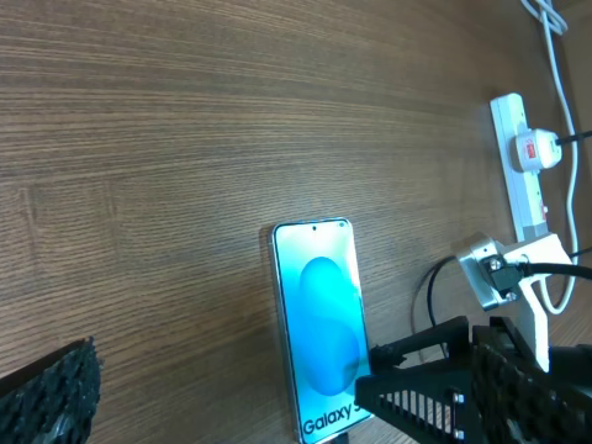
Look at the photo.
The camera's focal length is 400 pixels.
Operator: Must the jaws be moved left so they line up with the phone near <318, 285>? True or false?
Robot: False.
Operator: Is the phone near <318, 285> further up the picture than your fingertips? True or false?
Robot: True.
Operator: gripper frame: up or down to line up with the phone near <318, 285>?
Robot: Down.
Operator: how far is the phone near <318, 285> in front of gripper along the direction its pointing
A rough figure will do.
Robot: 16 cm.
